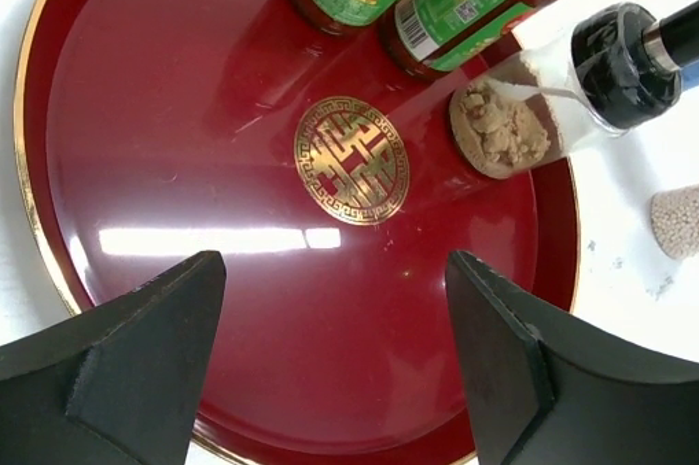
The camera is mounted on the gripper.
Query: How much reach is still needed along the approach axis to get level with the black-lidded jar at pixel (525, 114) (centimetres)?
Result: 14.0 cm
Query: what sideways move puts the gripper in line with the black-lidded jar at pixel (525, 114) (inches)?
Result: right 3.9 in
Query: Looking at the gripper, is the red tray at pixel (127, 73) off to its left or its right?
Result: left
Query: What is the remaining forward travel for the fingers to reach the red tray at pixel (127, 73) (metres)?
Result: 0.103 m
